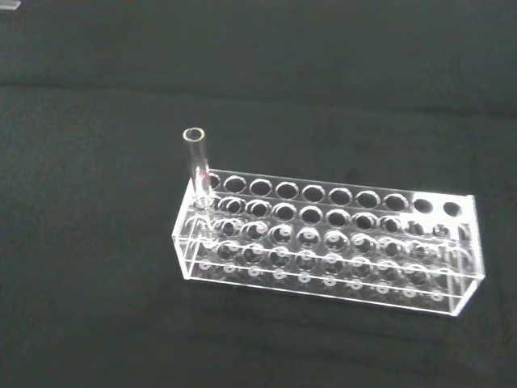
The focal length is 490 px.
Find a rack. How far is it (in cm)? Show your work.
Location: (324, 242)
Endpoints: (181, 202), (480, 243)
Span in the image = √((480 − 181)² + (243 − 202)²) = 302 px
Real span ≈ 25.1 cm
Depth = focal length × real span / span in the image = 490 × 25.1 / 302 = 40.7 cm
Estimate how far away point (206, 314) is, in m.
0.445
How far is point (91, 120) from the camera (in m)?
0.604
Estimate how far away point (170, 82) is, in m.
0.648
